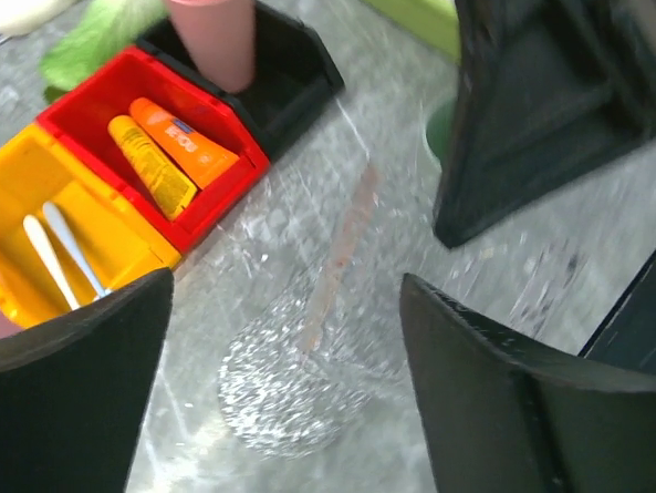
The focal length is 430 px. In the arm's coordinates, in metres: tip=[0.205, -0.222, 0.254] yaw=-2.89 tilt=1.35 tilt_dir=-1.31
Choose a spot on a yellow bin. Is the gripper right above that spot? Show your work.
Yellow bin: pixel (32, 171)
Where the gripper would land: (305, 380)
Error right in the image ≈ -0.262 m
Error up in the image ≈ 0.179 m
Image right, in the arm's axes = (cos(yaw), sin(yaw)) = (cos(-2.89), sin(-2.89)) = (-0.969, -0.249)
Image up, in the arm's axes = (-sin(yaw), cos(yaw)) = (0.249, -0.969)
Move = error right × image right + error up × image up = -0.262 × (-0.969, -0.249) + 0.179 × (0.249, -0.969) = (0.298, -0.108) m
Target = tip + move = (0.205, -0.222) + (0.298, -0.108) = (0.503, -0.330) m
Distance to move = √(0.298² + (-0.108)²) = 0.317 m
Lined up (within 0.02 m)? 0.317 ≥ 0.02, so no
